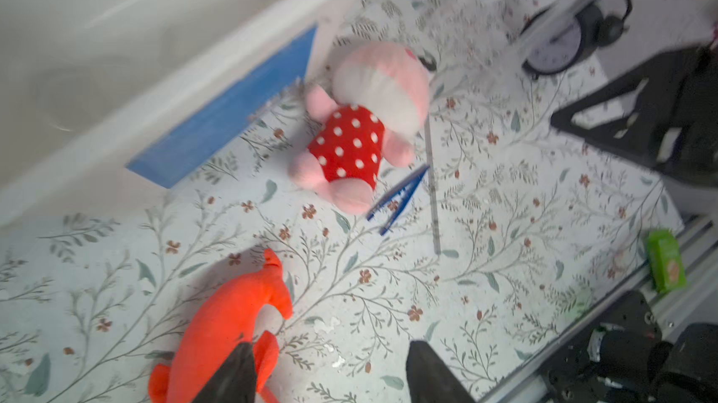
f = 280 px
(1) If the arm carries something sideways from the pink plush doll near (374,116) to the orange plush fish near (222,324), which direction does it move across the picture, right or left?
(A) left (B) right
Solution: A
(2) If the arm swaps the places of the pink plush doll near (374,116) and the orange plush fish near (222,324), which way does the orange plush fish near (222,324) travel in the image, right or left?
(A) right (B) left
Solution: A
